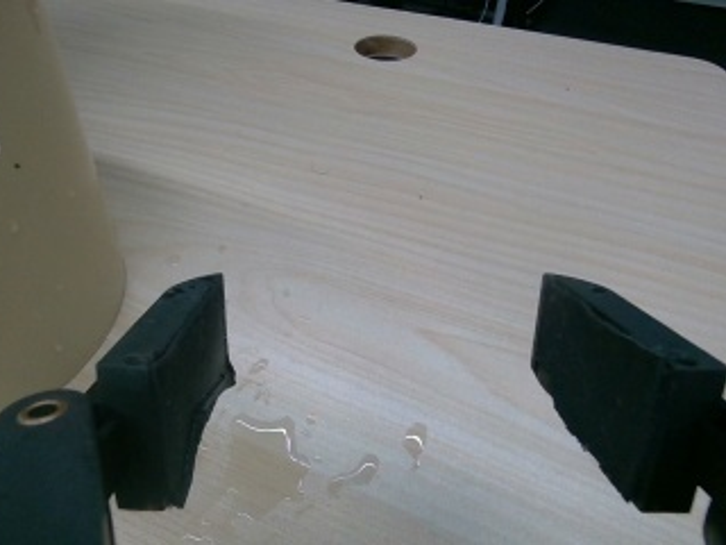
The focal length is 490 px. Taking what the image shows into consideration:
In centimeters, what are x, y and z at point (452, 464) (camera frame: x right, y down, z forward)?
(3.0, 6.6, 17.0)

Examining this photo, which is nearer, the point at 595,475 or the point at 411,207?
the point at 595,475

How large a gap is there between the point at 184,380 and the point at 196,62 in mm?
353

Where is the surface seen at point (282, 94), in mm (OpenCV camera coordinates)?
(-56, -123, 338)

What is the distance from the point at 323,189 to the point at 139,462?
0.692 ft

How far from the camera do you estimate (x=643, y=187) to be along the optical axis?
283 mm

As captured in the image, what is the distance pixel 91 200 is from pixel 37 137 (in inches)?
1.55

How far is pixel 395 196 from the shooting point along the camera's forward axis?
266 mm

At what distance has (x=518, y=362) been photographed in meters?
0.200

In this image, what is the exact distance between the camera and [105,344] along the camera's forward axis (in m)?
0.193

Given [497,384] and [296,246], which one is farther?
[296,246]

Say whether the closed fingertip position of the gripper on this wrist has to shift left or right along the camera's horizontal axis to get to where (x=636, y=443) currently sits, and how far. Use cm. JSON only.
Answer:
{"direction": "right", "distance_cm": 3.7}

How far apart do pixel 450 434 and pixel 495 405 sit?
2.2 cm

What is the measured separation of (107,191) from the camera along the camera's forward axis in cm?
25.8

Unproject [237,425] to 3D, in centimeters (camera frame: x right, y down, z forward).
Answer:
(-4.5, 5.5, 17.4)

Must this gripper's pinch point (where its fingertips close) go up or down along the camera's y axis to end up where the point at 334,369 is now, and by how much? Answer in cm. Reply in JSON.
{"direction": "down", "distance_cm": 3.1}

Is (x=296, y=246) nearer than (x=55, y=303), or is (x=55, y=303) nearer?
(x=55, y=303)

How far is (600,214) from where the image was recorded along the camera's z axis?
0.265 metres

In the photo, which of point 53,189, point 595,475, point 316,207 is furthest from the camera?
point 316,207

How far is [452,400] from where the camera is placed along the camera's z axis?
0.612 feet

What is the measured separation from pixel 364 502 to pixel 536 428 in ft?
0.225

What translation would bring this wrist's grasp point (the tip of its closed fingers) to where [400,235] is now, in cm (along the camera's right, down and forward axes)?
(1.5, -2.5, 13.3)

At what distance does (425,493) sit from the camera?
163 millimetres

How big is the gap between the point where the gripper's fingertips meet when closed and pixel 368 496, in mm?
82

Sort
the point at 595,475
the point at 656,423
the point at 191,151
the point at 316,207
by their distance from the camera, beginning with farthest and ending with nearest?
the point at 191,151 → the point at 316,207 → the point at 595,475 → the point at 656,423

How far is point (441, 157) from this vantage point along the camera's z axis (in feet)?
0.961

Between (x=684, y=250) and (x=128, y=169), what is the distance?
295 millimetres
